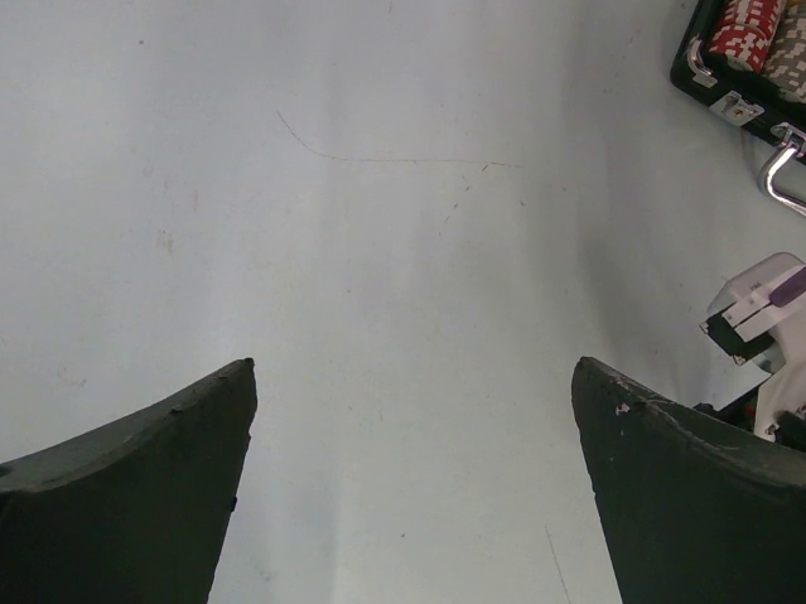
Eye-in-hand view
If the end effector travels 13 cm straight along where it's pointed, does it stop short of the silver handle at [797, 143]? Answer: yes
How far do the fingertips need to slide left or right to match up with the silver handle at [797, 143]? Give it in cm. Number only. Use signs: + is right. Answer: 26.9
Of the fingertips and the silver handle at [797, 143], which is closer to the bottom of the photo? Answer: the fingertips
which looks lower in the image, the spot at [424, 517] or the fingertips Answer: the spot at [424, 517]
